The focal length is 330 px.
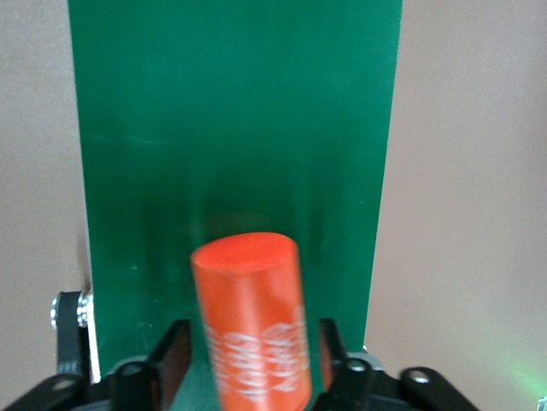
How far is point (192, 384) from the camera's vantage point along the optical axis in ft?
0.587

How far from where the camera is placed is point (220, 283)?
13.2cm

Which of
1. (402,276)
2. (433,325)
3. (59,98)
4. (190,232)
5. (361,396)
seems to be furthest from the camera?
(433,325)

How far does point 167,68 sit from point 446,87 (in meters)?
0.225

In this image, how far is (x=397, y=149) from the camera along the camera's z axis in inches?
10.43

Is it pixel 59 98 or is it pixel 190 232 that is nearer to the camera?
pixel 190 232

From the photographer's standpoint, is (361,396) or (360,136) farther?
(360,136)

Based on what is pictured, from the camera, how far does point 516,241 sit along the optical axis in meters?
0.327

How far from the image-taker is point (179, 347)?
13.8 cm

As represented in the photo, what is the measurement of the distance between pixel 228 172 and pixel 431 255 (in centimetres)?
22.4

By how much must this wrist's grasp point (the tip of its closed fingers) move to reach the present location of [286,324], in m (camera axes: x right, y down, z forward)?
(0.015, -0.014, -0.026)

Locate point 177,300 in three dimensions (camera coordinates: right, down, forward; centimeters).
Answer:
(-5.0, 4.5, 16.6)

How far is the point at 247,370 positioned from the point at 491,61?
11.83 inches

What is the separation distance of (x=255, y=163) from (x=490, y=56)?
0.239 meters

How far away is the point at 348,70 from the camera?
0.529 ft

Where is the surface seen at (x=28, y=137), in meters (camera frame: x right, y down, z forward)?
(-0.145, -0.042, 0.192)

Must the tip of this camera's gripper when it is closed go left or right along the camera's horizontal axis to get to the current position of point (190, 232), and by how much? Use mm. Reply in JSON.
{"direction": "left", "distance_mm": 31}

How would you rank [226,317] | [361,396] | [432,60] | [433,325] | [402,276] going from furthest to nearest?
[433,325] > [402,276] > [432,60] > [226,317] > [361,396]

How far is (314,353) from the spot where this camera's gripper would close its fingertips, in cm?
5.0

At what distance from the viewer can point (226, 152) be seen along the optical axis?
6.12 inches

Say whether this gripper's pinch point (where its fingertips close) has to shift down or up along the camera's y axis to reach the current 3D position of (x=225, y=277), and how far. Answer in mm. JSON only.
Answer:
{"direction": "up", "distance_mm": 35}

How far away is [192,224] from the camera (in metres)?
0.159

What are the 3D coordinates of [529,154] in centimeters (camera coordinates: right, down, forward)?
(23.6, -5.1, 30.6)

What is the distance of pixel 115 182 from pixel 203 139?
1.69 inches

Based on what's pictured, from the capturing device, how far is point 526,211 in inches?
12.63

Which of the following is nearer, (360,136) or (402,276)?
(360,136)

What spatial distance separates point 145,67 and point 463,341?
37.2 cm
